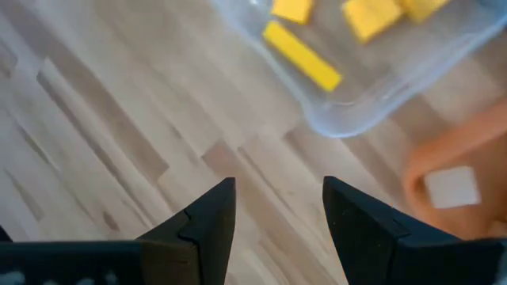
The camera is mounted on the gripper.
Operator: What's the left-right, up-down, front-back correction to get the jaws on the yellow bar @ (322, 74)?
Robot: Right by 1.6in / up by 1.4in / forward by 4.7in
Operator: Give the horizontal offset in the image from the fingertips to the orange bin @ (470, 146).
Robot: Right by 4.6in
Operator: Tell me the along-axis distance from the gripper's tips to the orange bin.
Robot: 1.9in
